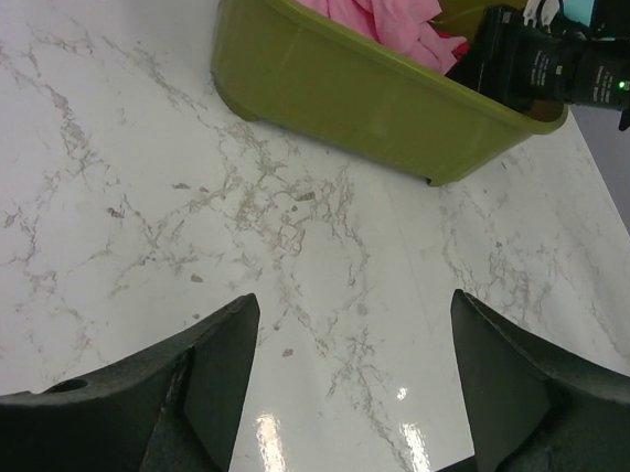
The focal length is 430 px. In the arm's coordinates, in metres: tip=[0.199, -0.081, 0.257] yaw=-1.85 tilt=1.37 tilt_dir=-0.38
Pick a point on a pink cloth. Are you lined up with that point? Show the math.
Pink cloth: pixel (391, 12)
Going straight down, the gripper lands at: (212, 395)
Offset right in the image ≈ 0.115 m
Offset up in the image ≈ 0.408 m
Image right, in the arm's axes = (cos(yaw), sin(yaw)) = (cos(-1.85), sin(-1.85)) = (-0.276, -0.961)
Image up, in the arm's axes = (-sin(yaw), cos(yaw)) = (0.961, -0.276)
Move = offset right × image right + offset up × image up = 0.115 × (-0.276, -0.961) + 0.408 × (0.961, -0.276) = (0.360, -0.223) m
Goal = tip + move = (0.199, -0.081) + (0.360, -0.223) = (0.559, -0.304) m
Distance to move = √(0.360² + (-0.223)²) = 0.423 m
Lined up (within 0.02 m)? 0.423 ≥ 0.02, so no
